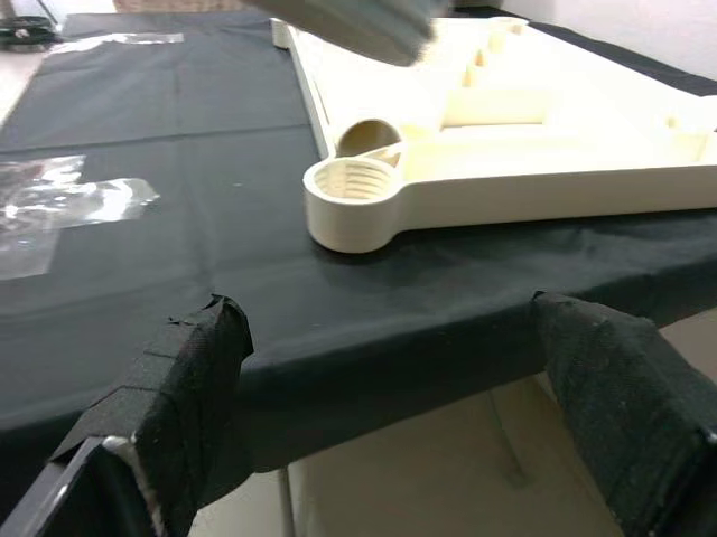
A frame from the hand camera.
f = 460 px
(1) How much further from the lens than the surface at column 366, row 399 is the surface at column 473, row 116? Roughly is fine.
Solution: Roughly 212 mm.
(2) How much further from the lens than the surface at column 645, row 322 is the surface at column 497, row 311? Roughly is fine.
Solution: Roughly 163 mm.
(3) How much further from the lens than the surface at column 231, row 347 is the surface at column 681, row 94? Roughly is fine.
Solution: Roughly 315 mm.
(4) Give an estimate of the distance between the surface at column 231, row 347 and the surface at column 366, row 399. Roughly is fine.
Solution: Roughly 146 mm.
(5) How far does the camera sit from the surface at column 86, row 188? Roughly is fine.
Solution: Roughly 330 mm.
